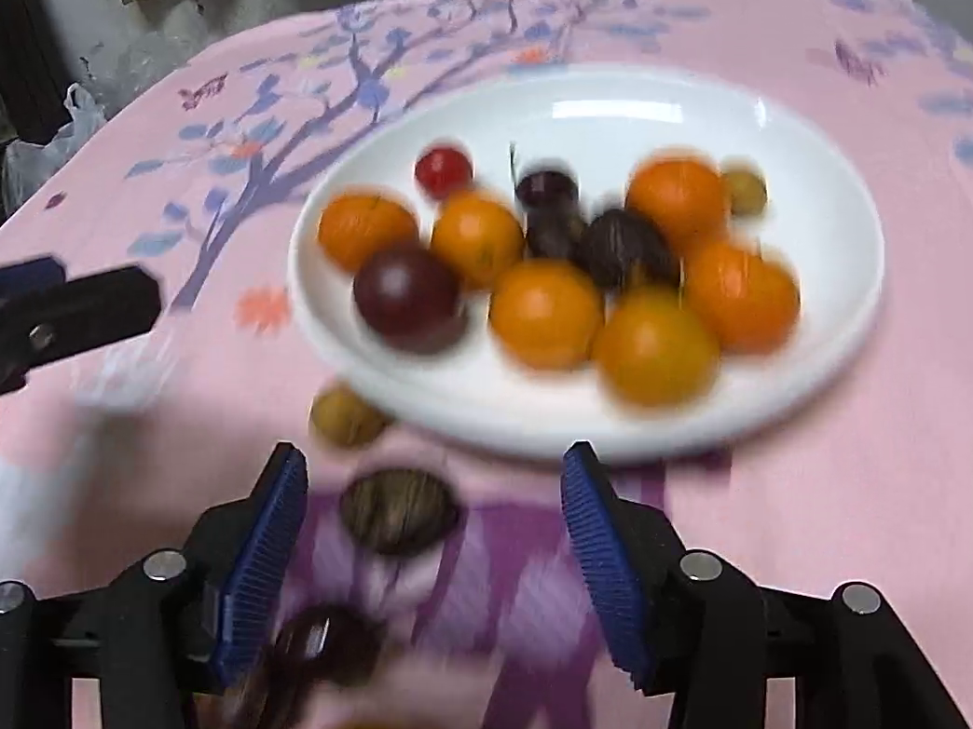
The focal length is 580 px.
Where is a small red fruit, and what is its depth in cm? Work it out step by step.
Position in the image: (443, 170)
Opposite edges: (418, 183), (469, 157)
Span in pixels = √((469 - 418)² + (183 - 157)²) = 57 px
Real span ≈ 2.8 cm
Distance = focal length × real span / span in pixels = 580 × 2.8 / 57 = 28.5 cm
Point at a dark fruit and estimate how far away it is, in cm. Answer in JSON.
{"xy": [401, 510], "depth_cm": 16.2}
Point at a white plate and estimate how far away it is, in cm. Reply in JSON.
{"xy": [666, 105], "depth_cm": 29.1}
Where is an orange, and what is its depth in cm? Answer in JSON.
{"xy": [657, 347], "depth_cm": 15.9}
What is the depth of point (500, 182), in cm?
29.5
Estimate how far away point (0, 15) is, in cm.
103.2
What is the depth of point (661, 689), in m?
0.06
